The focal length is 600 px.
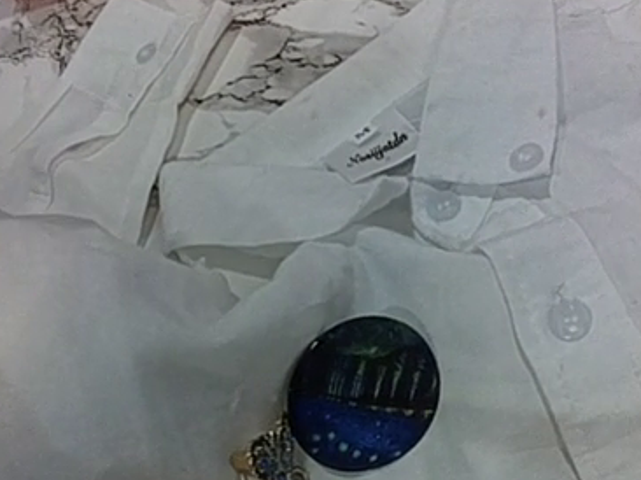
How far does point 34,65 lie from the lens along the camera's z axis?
32.9 centimetres

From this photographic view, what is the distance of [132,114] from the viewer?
0.260 meters

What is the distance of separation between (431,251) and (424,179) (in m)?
0.030

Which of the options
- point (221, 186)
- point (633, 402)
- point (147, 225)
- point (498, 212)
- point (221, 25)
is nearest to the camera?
point (633, 402)

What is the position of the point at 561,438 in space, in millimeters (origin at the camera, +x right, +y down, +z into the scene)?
(66, 54, 149)

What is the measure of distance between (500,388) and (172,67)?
0.196 meters

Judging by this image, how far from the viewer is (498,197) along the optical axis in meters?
0.187

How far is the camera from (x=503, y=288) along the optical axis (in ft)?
0.556

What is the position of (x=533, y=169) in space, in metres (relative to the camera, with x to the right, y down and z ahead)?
(0.070, -0.024, 0.188)

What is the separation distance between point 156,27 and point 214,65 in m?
0.037

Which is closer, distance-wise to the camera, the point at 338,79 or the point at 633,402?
the point at 633,402

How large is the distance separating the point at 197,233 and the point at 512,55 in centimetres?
13.6

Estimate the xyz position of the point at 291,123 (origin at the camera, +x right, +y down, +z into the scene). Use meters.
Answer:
(-0.011, -0.046, 0.236)

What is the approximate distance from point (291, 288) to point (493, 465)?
0.074m

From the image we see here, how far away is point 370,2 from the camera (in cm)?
25.7

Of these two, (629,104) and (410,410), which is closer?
(410,410)

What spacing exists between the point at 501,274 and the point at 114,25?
9.01 inches

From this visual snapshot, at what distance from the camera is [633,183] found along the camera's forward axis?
176mm

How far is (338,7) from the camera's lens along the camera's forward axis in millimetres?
262

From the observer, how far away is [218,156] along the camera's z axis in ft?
0.790

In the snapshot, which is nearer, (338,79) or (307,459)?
(307,459)

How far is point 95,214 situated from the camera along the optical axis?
0.243 metres

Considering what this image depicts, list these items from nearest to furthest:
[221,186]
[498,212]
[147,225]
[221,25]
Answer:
[498,212] → [221,186] → [147,225] → [221,25]
